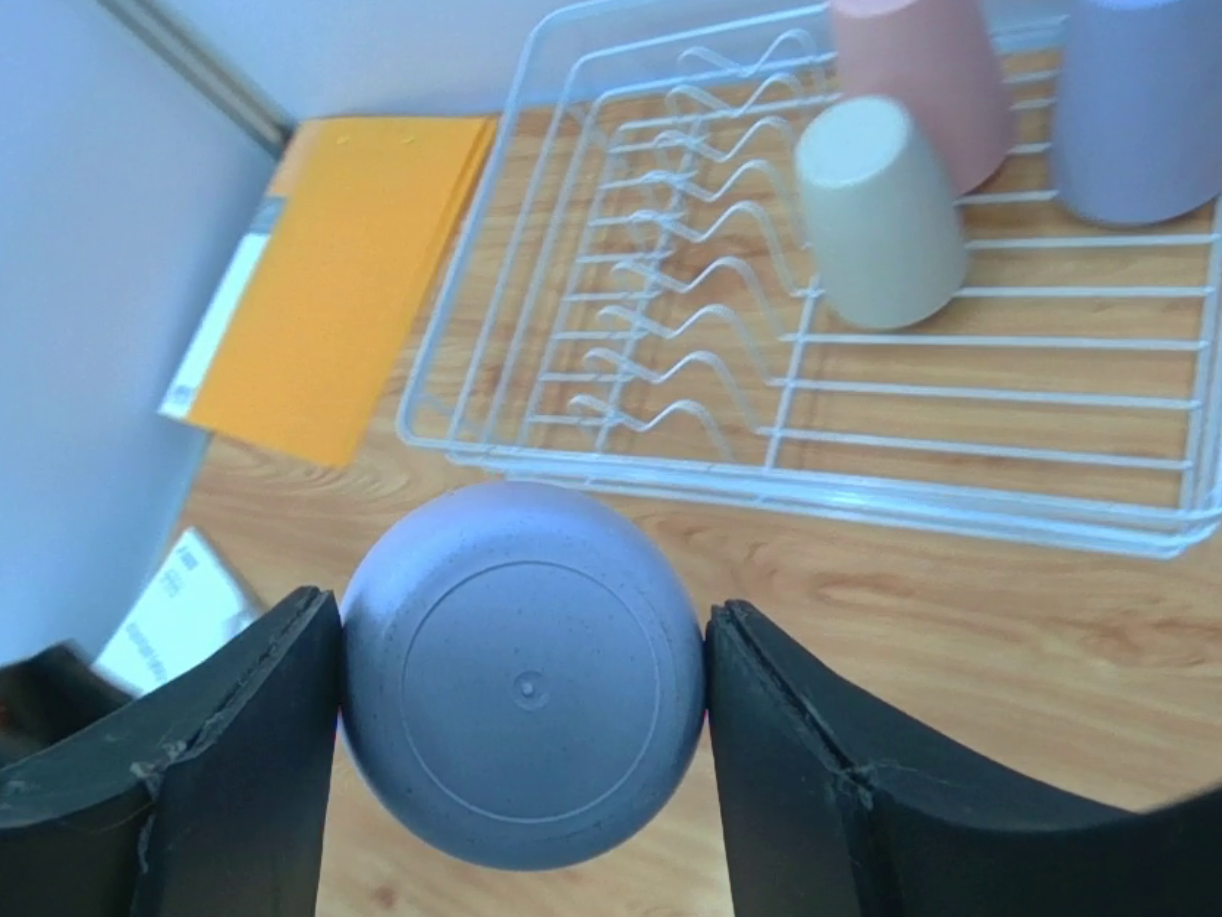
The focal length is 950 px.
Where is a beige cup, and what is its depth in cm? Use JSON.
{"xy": [872, 176], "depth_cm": 42.7}
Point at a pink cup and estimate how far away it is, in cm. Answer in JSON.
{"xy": [917, 56], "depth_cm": 44.5}
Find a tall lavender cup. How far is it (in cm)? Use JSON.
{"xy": [1152, 110], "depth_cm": 41.0}
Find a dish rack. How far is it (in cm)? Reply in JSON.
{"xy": [643, 364], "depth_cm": 61.8}
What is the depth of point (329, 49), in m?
0.80
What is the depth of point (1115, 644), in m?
0.43
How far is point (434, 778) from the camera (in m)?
0.14
